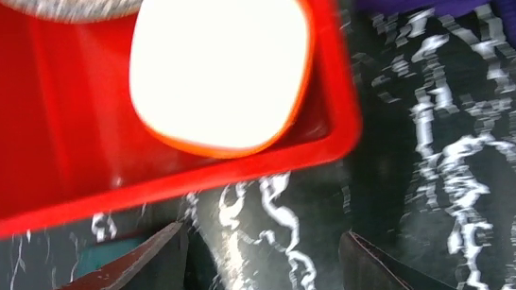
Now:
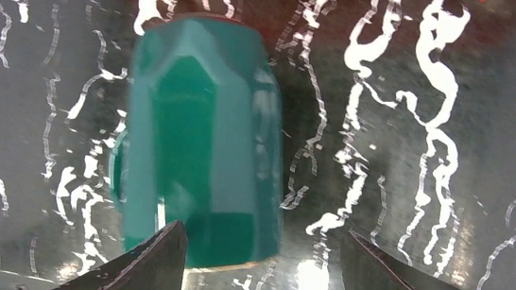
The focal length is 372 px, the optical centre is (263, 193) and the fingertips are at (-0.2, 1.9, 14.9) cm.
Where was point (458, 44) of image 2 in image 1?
[288, 192]
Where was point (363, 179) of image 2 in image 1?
out of view
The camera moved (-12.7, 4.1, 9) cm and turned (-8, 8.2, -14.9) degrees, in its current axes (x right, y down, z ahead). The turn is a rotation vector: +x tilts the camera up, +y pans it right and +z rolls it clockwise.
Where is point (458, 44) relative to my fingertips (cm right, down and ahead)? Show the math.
Same point in image 1: (288, 192)
Lens distortion: small
Corrected for the turn = (288, 192) rotated by (8, -8.2, 14.9) degrees = (241, 140)
Disparity in x = 241 − 458 = -217 px
Pixels from centre = 241 − 263 = -22 px
Depth = (focal length × move right − pixels from centre × move ahead) ÷ disparity = (372 × (-12.7) − (-22) × 9) ÷ (-217) = (-4724.4 − (-198)) ÷ (-217) = -4526.4 ÷ (-217) = 20.9 cm
Right of the camera ≈ 11.2 cm
Down from the camera ≈ -8.4 cm
From the fingertips = (right, down, depth) − fingertips = (11.2, -8.4, 20.9) − (-0.2, 1.9, 14.9) = (11.4, -10.3, 6.0) cm
If I closed now, would that point be between the fingertips? no
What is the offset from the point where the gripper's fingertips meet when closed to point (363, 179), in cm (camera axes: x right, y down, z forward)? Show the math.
Same point in image 1: out of view, so can't triangulate
Depth ≈ 22.4 cm
Right of the camera = (x − centre x) × depth ÷ focal length = (363 − 263) × 22.4 ÷ 372 = 6.0 cm
Down from the camera = (y − centre y) × depth ÷ focal length = (179 − 193) × 22.4 ÷ 372 = -0.8 cm
From the fingertips = (right, down, depth) − fingertips = (6.0, -0.8, 22.4) − (-0.2, 1.9, 14.9) = (6.2, -2.7, 7.5) cm
If I closed now, would that point be between the fingertips? no
